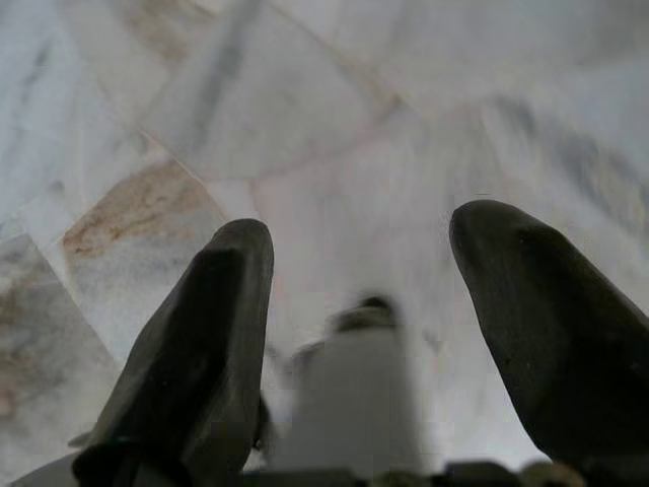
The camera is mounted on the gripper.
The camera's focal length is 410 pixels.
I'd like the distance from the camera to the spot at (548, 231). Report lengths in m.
0.079 meters or so.
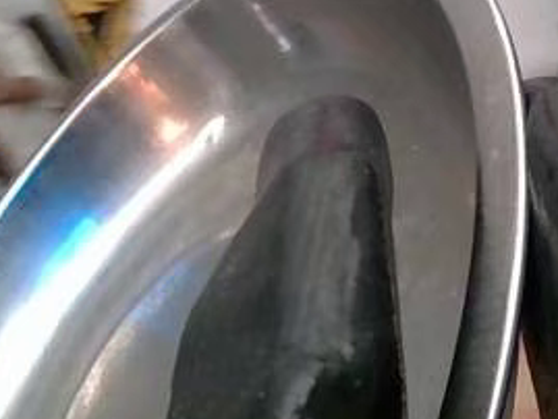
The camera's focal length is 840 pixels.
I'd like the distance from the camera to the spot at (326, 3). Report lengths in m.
0.162 meters or so.
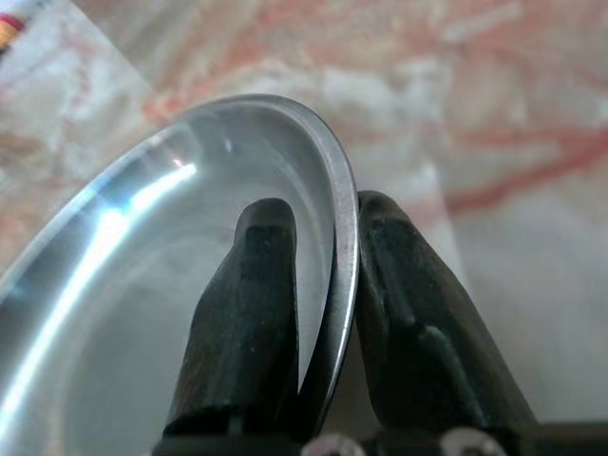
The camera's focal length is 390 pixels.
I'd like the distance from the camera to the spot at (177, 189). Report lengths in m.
0.191 meters or so.
